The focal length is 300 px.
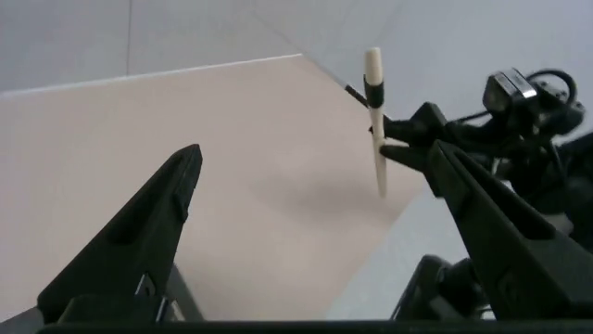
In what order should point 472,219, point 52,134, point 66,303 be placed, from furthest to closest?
point 52,134 → point 472,219 → point 66,303

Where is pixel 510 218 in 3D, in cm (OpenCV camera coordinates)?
(6.4, 1.4, 8.9)

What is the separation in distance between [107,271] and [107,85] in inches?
19.36

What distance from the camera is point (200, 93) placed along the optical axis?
54.5 centimetres

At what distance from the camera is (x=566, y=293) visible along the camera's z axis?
2.53 inches

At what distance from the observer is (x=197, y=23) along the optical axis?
0.521m

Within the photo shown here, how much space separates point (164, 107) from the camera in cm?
48.9

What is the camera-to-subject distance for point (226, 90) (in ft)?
1.906

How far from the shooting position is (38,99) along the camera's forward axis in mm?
403

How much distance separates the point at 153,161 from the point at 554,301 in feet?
1.443

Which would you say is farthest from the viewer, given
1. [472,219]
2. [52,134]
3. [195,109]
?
[195,109]

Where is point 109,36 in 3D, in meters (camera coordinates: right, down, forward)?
(-0.266, -0.194, 0.432)

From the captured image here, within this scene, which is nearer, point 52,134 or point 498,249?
point 498,249

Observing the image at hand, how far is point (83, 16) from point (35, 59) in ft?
0.272

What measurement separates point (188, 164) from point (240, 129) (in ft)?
1.411

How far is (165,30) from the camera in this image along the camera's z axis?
0.486 metres

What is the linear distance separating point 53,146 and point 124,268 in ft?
1.322

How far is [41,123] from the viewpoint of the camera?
0.385 meters

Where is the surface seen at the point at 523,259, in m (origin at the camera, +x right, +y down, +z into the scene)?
(0.057, 0.022, 0.076)

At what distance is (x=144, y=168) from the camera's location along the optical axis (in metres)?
0.410

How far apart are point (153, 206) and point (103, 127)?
0.402m

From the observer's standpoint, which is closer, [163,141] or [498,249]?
[498,249]

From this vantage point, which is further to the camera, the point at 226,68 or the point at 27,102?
the point at 226,68
